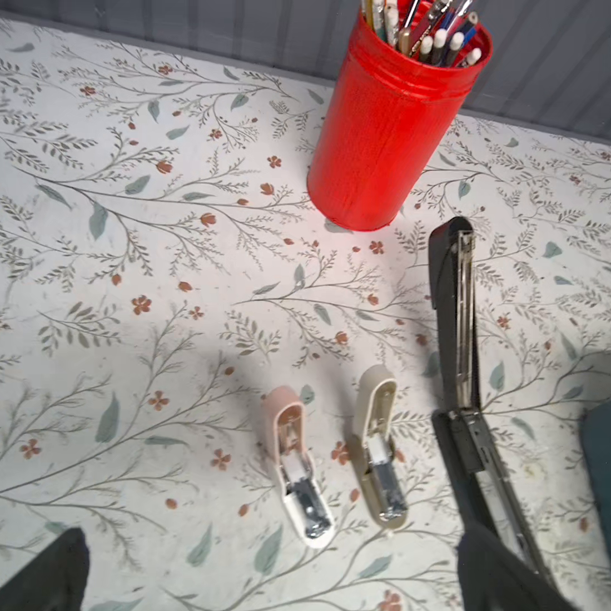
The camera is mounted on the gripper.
<question>Seen in this image, does the small beige stapler seen at (377, 448) lie right or left of the gripper?
a. right
b. left</question>
<answer>a</answer>
<question>hey, is the small pink-white stapler seen at (294, 467) to the right of the gripper right now?
a. Yes
b. No</question>
<answer>a</answer>
<question>In the camera image, which side of the long black stapler seen at (457, 323) is the gripper on: left or right?
a. left
b. right</question>
<answer>a</answer>
<question>Is the long black stapler seen at (457, 323) down or up from the small pink-white stapler seen at (294, 467) as it appears in the image?
a. up
b. down</question>
<answer>a</answer>
<question>With respect to the image's vertical axis, is the small beige stapler seen at (377, 448) displaced down or up from the long black stapler seen at (457, 323)?
a. up
b. down</question>
<answer>b</answer>
